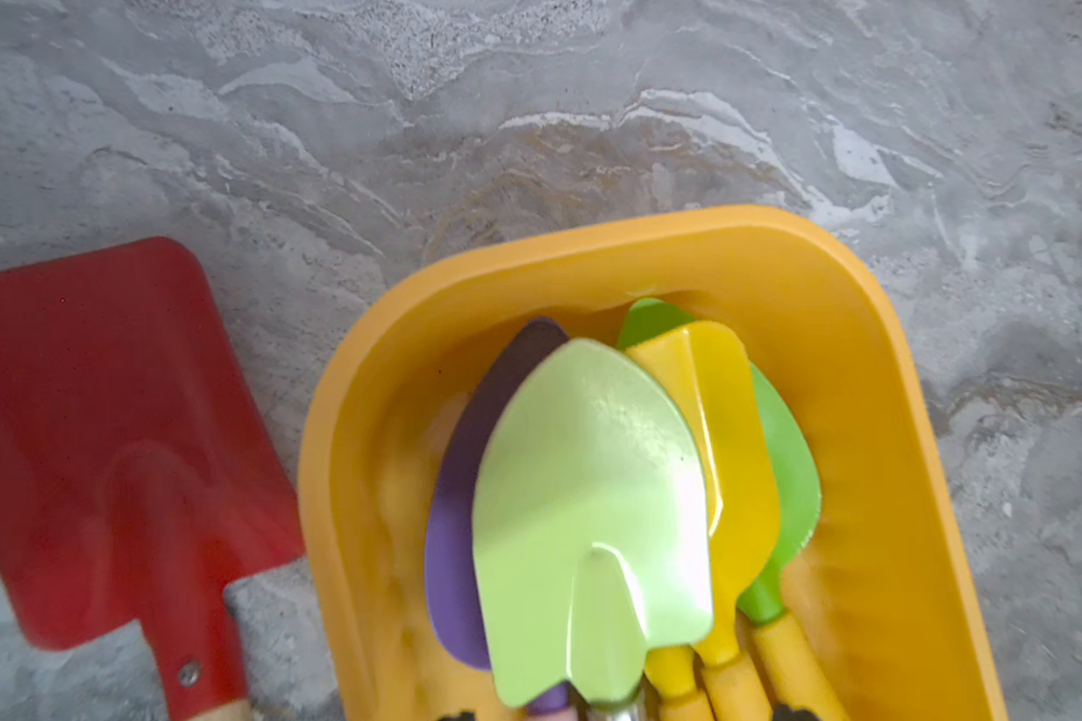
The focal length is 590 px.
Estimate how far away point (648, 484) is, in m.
0.163
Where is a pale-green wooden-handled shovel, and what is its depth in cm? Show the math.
Location: (588, 518)
Opposite edges: (486, 636), (712, 621)
Size in pixels = sqrt((712 - 486)^2 + (636 - 621)^2) = 226 px
True size: about 6.4 cm
Depth = focal length * true size / size in pixels = 590 * 6.4 / 226 = 16.7 cm
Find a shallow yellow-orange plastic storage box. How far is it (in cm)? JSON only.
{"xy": [917, 591], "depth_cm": 18.7}
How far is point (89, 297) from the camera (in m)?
0.153
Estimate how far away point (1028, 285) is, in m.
0.281
